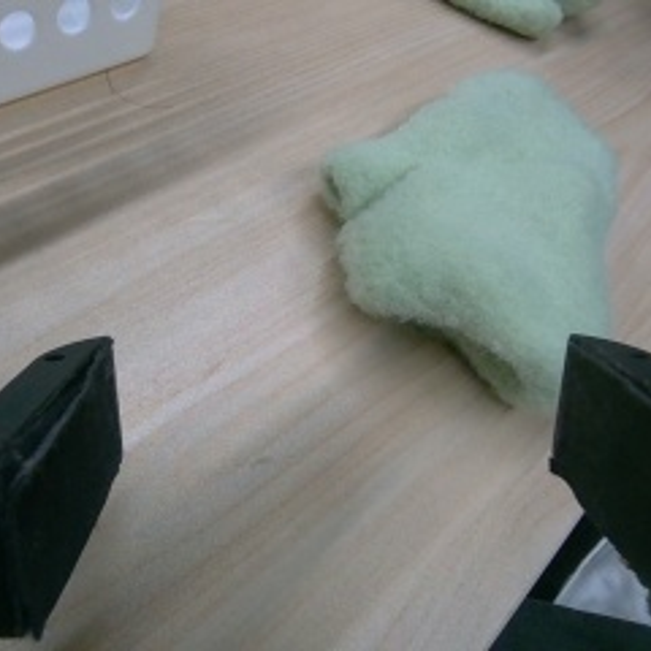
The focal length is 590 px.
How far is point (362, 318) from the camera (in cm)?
15.0
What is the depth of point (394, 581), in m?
0.120
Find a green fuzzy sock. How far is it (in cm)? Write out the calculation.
Location: (470, 196)
Edge pixels: (367, 141), (605, 293)
Size in the image = sqrt((605 - 367)^2 + (293 - 141)^2) = 282 px
Physical size: about 7.2 cm
Distance from the camera = focal length * physical size / size in the image = 590 * 7.2 / 282 = 15.1 cm
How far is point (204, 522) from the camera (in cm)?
11.5
